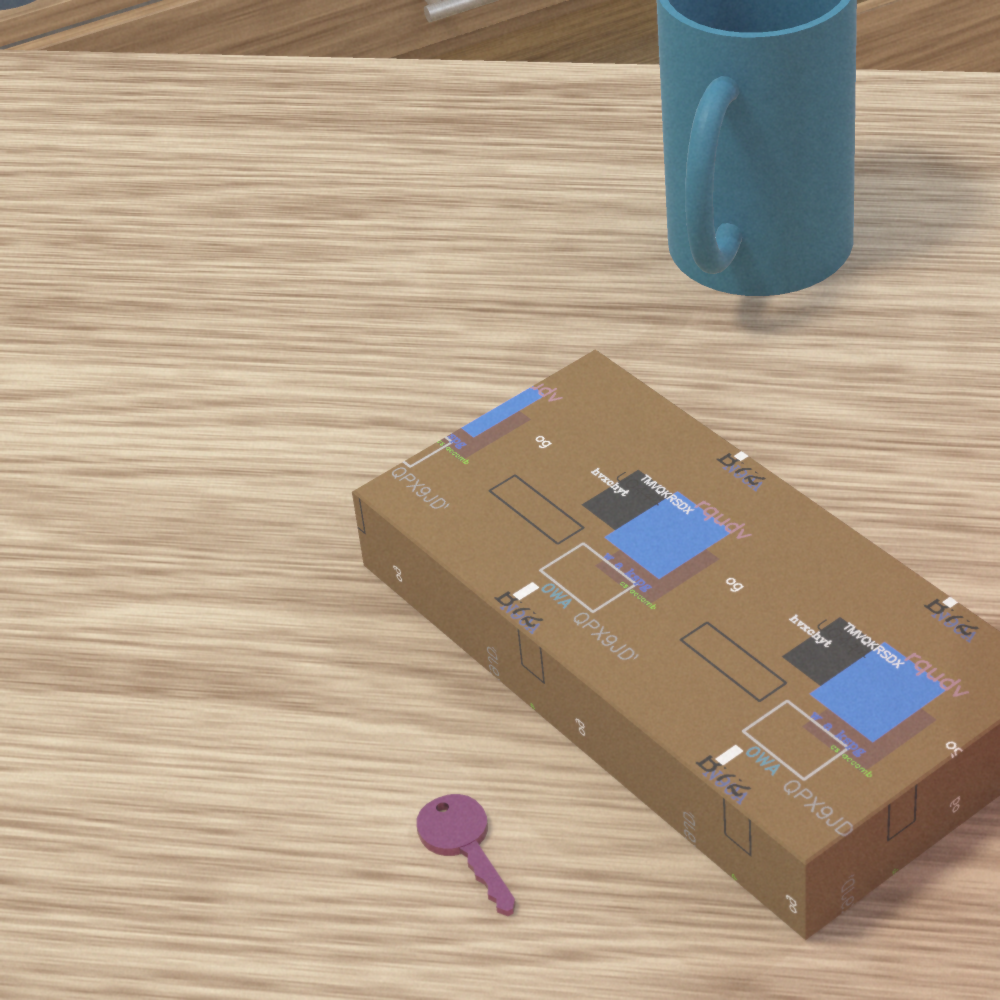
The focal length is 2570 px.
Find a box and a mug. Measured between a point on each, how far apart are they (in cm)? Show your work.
Box: pixel (699, 633), depth ≈ 79.7 cm
Mug: pixel (758, 140), depth ≈ 92.8 cm
Difference across the image ≈ 17.4 cm
Depth difference = 92.8 - 79.7 = 13.1 cm
Total distance = √(difference across the image² + depth difference²) = √(17.4² + 13.1²) = 21.8 cm
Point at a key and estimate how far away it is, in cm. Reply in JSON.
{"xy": [464, 840], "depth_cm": 78.5}
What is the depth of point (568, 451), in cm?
86.5
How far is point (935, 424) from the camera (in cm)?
91.4
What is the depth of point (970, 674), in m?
0.775
